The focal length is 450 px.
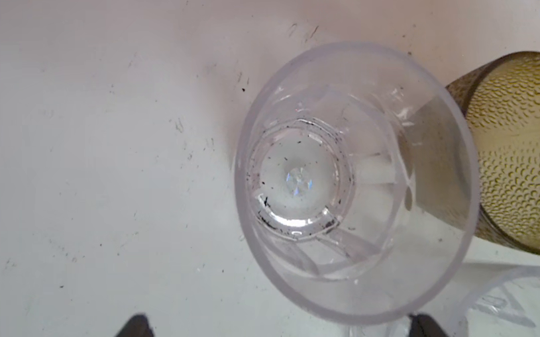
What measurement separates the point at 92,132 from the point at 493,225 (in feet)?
0.577

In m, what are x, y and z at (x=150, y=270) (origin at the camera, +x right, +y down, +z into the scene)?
(-0.055, 0.042, 0.217)

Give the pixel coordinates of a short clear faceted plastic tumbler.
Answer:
(356, 183)

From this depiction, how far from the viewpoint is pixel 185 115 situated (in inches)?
8.72

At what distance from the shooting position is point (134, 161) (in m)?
0.216

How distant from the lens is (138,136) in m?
0.217

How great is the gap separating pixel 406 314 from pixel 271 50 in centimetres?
13.6

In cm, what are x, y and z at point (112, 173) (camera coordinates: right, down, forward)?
(-7.4, 0.0, 21.4)

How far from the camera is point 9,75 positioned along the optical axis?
206 millimetres

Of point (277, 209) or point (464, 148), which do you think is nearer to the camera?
point (464, 148)

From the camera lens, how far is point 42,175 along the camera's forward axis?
20.8 centimetres

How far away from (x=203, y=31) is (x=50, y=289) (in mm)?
131

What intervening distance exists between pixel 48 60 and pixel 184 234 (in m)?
0.101

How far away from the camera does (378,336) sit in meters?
0.239

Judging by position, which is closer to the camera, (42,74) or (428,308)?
(428,308)

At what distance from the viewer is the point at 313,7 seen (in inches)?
9.28

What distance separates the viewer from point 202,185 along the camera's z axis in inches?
8.75
